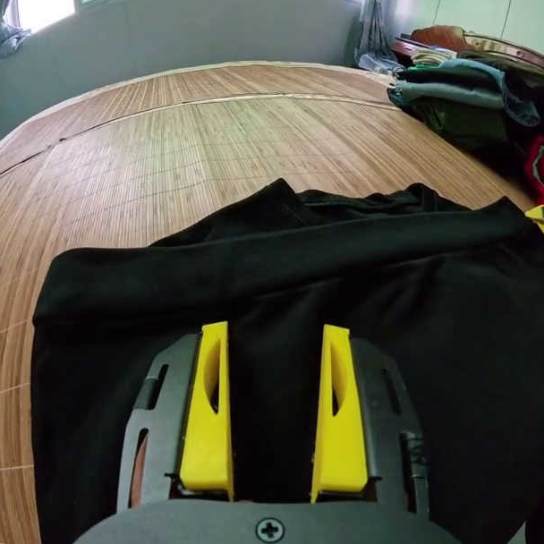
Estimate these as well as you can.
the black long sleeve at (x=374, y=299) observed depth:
7.4 inches
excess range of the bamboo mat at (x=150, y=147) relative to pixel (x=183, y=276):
8.8 inches
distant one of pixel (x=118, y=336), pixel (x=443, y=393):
pixel (x=118, y=336)
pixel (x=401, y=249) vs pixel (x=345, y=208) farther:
pixel (x=345, y=208)
